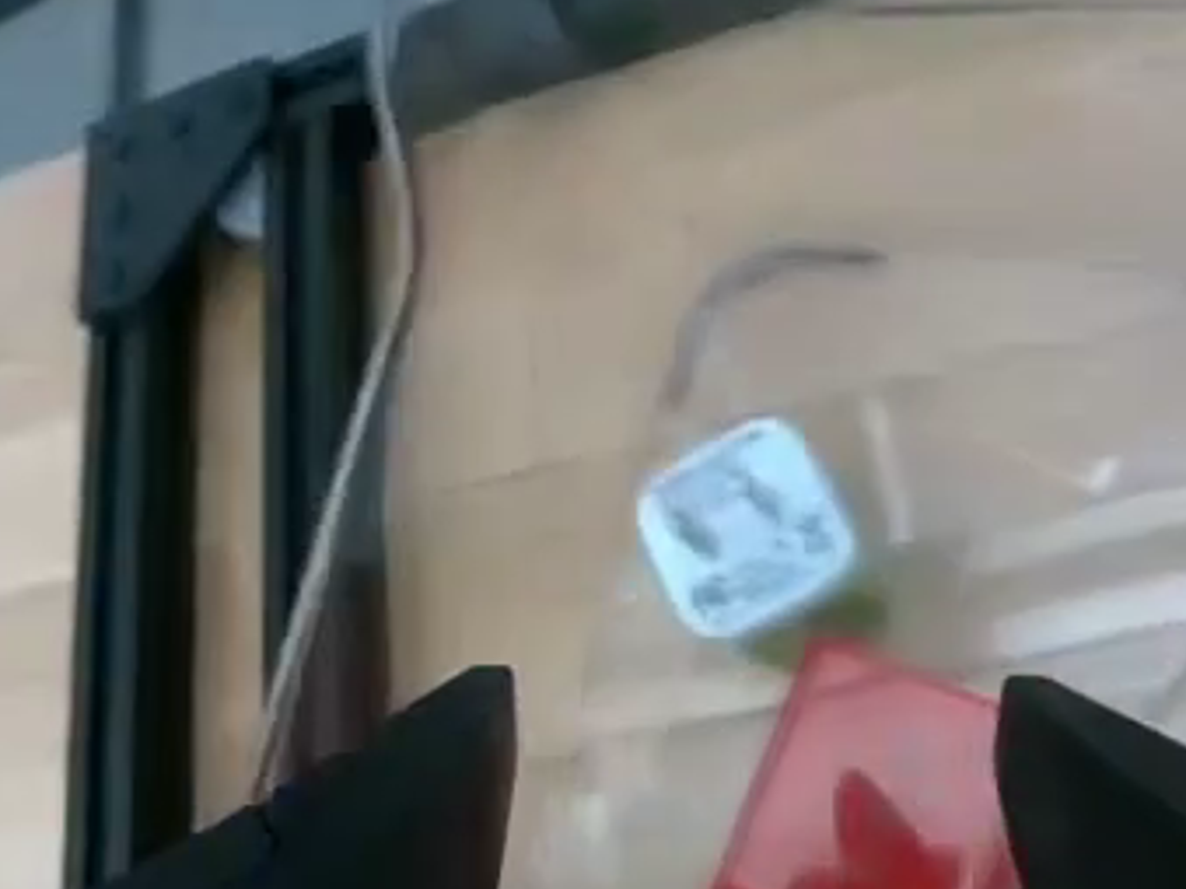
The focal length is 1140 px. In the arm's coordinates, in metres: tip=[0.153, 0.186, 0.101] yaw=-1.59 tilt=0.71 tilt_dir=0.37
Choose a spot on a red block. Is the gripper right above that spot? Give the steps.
Red block: pixel (869, 852)
Spot straight below the gripper: (872, 783)
Error right in the image ≈ -0.002 m
Error up in the image ≈ -0.011 m
Image right, in the arm's axes = (cos(yaw), sin(yaw)) = (cos(-1.59), sin(-1.59)) = (-0.019, -1.000)
Image up, in the arm's axes = (-sin(yaw), cos(yaw)) = (1.000, -0.019)
Move = error right × image right + error up × image up = -0.002 × (-0.019, -1.000) + (-0.011) × (1.000, -0.019) = (-0.011, 0.002) m
Target = tip + move = (0.153, 0.186) + (-0.011, 0.002) = (0.142, 0.188) m
Distance to move = √((-0.011)² + 0.002²) = 0.011 m
Lined up (within 0.02 m)? 0.011 < 0.02, so yes
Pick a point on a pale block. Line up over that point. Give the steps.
Pale block: pixel (739, 537)
Spot straight below the gripper: (872, 783)
Error right in the image ≈ -0.019 m
Error up in the image ≈ 0.041 m
Image right, in the arm's axes = (cos(yaw), sin(yaw)) = (cos(-1.59), sin(-1.59)) = (-0.019, -1.000)
Image up, in the arm's axes = (-sin(yaw), cos(yaw)) = (1.000, -0.019)
Move = error right × image right + error up × image up = -0.019 × (-0.019, -1.000) + 0.041 × (1.000, -0.019) = (0.041, 0.018) m
Target = tip + move = (0.153, 0.186) + (0.041, 0.018) = (0.194, 0.204) m
Distance to move = √(0.041² + 0.018²) = 0.045 m
Lined up to begin with (within 0.02 m)? 0.045 ≥ 0.02, so no
